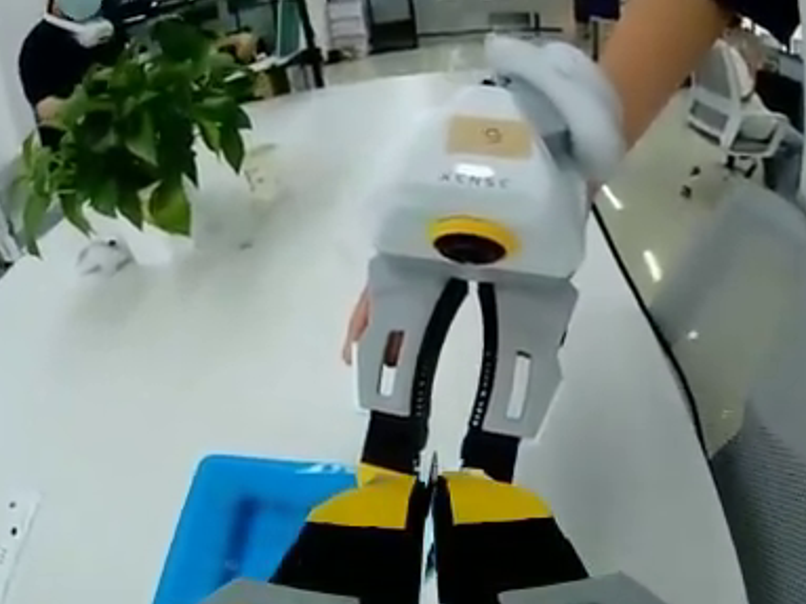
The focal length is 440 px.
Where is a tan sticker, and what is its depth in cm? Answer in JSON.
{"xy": [493, 137], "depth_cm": 12.5}
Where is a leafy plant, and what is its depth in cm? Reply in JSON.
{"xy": [137, 116], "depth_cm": 40.8}
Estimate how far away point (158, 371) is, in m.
0.40
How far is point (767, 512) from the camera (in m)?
0.22
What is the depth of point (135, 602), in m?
0.20
